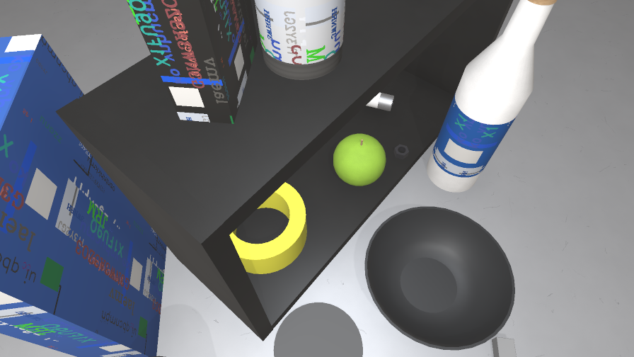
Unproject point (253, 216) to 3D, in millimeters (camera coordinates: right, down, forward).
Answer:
(-88, 52, 528)

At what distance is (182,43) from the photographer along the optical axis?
214mm

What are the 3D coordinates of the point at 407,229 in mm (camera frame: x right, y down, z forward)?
(119, 67, 504)

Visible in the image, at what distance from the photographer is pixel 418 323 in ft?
1.49

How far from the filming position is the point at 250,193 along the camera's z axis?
0.24m

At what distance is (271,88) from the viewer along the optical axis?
288mm

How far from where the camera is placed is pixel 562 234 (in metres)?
0.53

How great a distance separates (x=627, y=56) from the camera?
732 mm

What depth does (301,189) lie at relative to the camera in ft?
1.81

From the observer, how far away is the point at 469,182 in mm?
547

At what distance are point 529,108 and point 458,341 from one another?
43.9 centimetres

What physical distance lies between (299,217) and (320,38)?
25.4cm

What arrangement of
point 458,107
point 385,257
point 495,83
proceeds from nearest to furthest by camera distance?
point 495,83, point 458,107, point 385,257

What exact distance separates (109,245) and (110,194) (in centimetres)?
5.1

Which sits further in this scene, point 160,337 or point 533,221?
point 533,221

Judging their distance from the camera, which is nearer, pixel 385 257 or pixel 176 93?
pixel 176 93

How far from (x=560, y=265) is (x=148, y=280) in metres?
0.52
